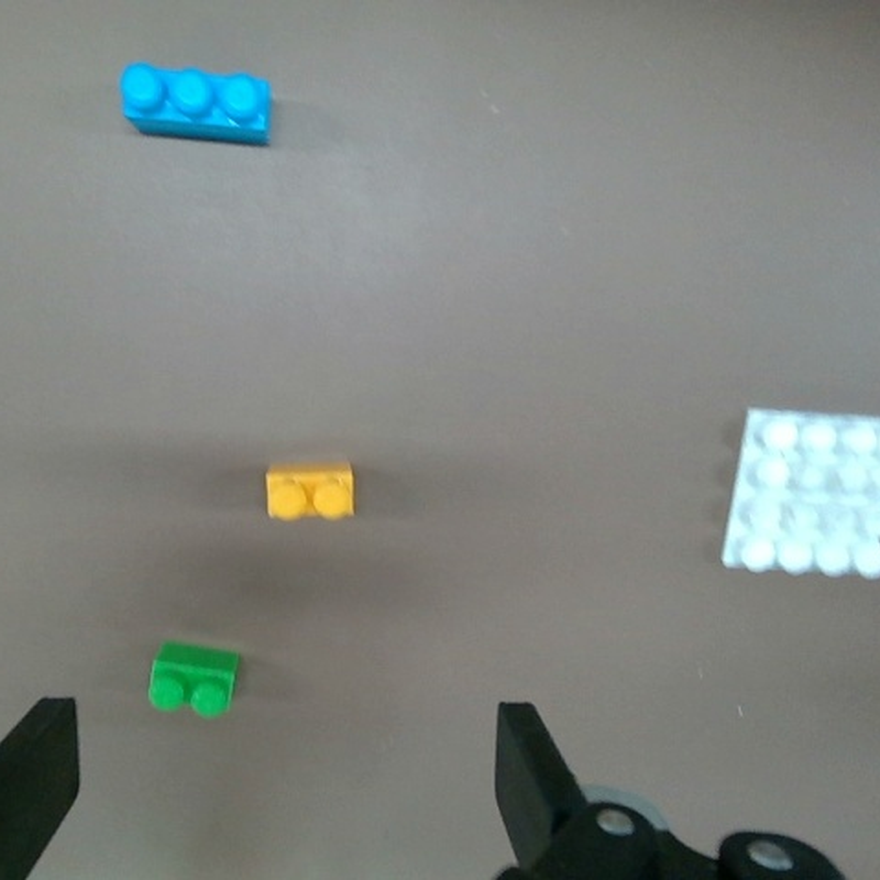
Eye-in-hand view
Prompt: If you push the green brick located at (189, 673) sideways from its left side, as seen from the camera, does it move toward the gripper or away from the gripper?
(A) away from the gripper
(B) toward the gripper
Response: (B)

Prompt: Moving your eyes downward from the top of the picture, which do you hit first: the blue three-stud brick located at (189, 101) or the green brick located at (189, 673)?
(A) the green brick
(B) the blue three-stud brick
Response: (B)

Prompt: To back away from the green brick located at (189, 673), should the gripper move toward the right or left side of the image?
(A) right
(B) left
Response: (A)

